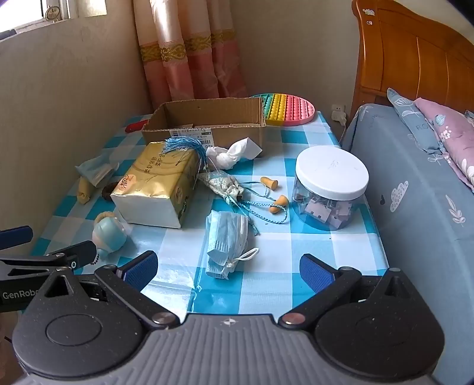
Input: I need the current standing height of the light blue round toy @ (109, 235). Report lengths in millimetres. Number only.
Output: 45
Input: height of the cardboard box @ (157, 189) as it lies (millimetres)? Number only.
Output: 61
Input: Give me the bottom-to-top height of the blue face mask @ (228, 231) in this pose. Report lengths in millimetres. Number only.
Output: 43
